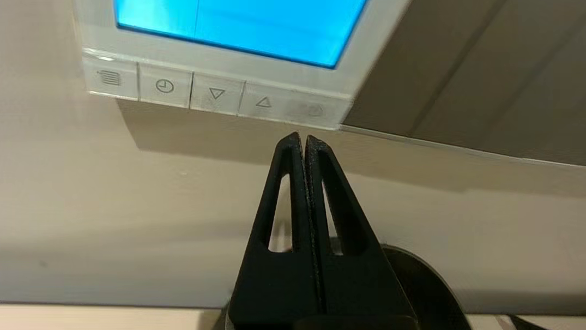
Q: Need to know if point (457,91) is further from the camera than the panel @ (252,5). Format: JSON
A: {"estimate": true}
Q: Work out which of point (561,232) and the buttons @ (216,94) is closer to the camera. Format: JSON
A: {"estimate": "buttons @ (216,94)"}
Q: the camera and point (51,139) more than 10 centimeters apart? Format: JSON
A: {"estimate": true}
